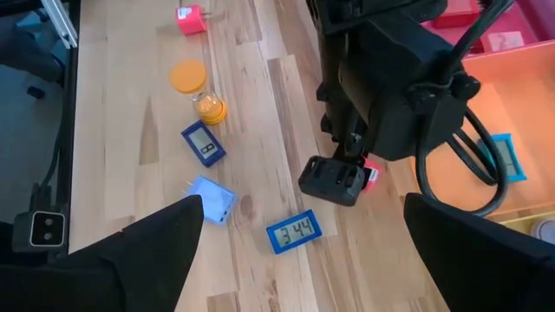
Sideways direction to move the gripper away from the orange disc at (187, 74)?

right

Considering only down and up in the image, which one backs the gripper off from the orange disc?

down

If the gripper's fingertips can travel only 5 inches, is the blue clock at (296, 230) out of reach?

yes

